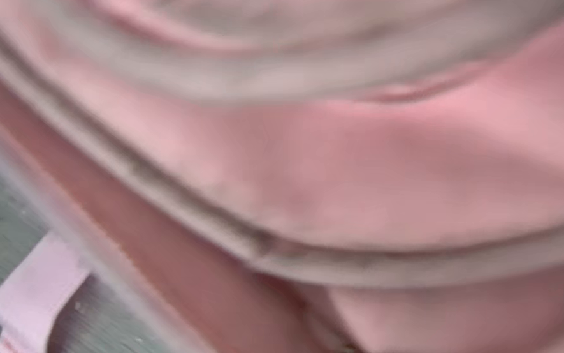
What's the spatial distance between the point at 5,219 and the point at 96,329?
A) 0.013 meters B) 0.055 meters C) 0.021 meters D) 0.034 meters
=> B) 0.055 meters
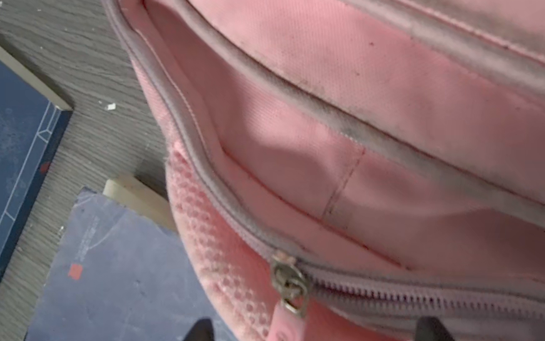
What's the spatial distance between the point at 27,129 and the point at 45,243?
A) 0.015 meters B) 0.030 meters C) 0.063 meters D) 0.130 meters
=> C) 0.063 meters
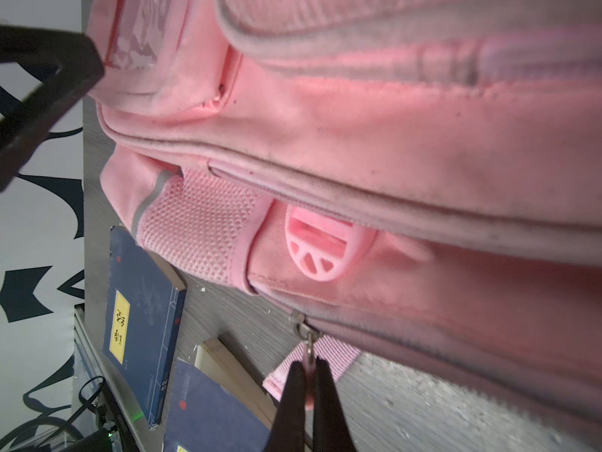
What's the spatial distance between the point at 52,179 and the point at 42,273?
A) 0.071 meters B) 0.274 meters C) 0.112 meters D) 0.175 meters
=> D) 0.175 meters
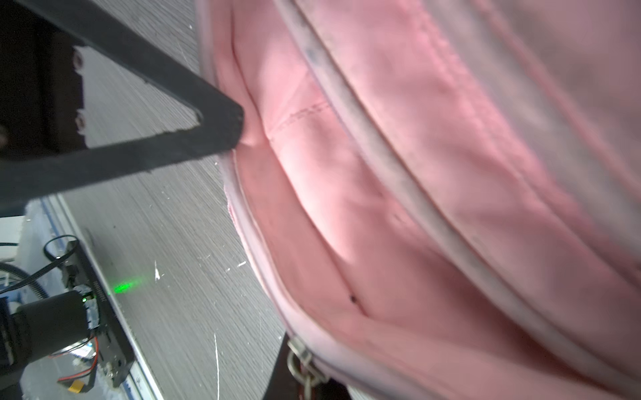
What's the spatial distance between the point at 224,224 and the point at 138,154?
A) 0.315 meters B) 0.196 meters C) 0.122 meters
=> C) 0.122 meters
